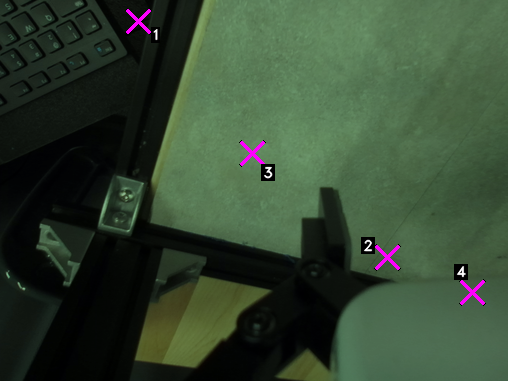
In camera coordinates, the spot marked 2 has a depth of eleven inches.
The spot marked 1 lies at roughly fifteen inches from the camera.
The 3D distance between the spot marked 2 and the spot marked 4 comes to nine inches.
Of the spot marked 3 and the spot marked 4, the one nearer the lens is the spot marked 4.
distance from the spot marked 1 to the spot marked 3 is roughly nine inches
